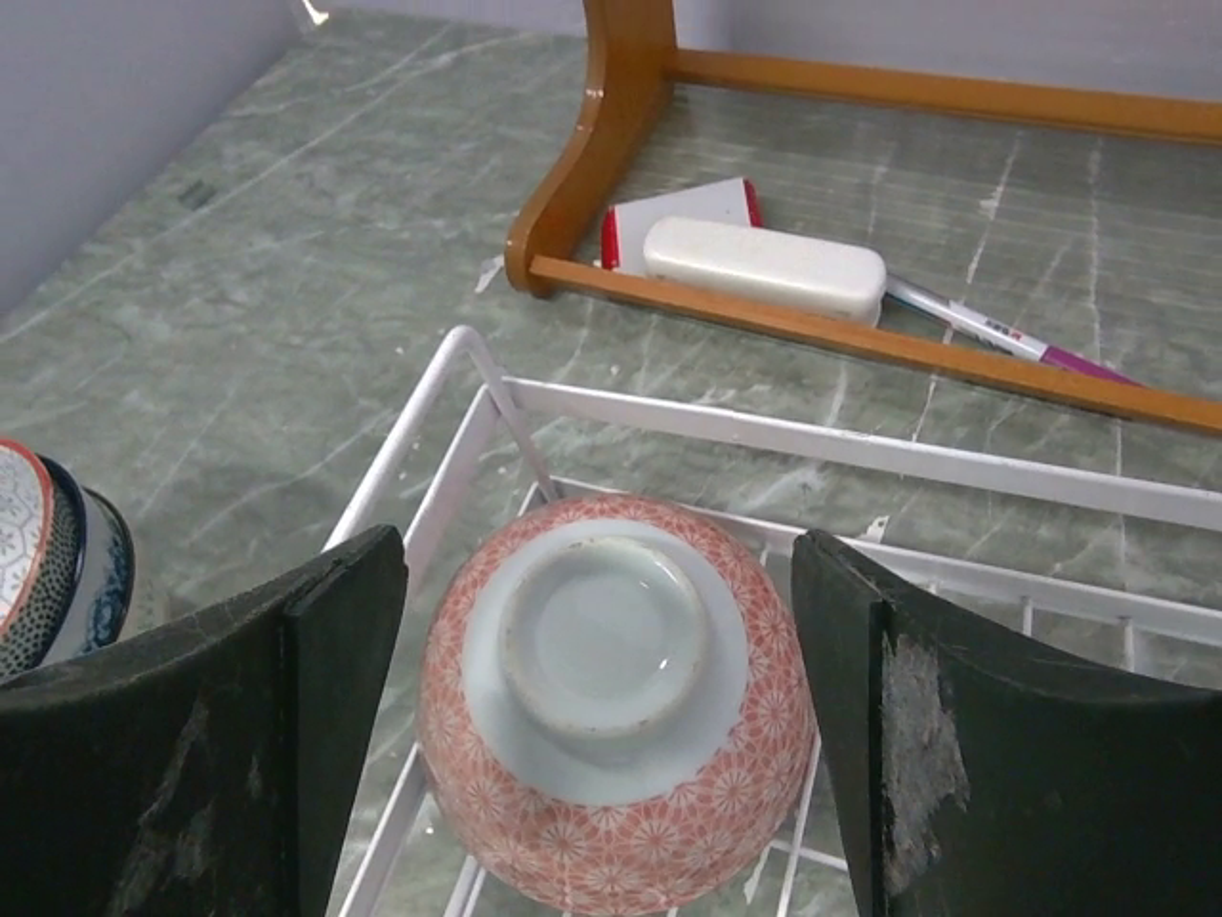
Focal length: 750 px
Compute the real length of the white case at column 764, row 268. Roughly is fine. about 10 cm
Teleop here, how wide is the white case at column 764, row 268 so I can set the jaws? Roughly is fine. about 3 cm
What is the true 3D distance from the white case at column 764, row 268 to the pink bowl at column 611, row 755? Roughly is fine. about 22 cm
